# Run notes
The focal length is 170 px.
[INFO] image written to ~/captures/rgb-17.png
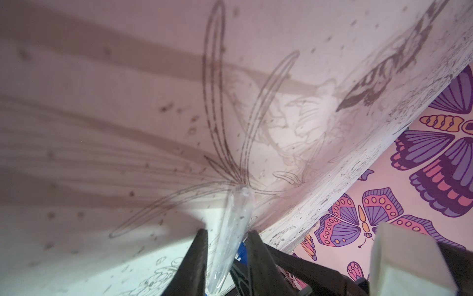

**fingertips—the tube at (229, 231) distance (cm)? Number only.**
1.5

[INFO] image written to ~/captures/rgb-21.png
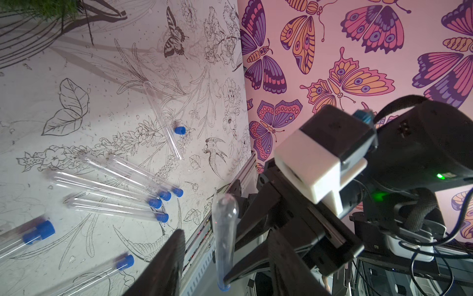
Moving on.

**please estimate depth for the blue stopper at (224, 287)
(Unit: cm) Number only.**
14.4

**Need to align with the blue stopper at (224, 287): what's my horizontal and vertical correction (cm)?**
0.4 to the left and 8.0 down

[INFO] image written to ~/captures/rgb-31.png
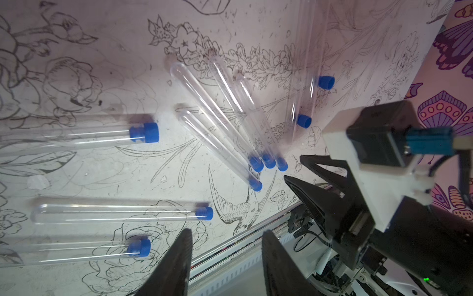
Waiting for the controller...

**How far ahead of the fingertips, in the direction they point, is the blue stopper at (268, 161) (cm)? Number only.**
13.6

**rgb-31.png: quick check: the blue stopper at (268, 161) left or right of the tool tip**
right

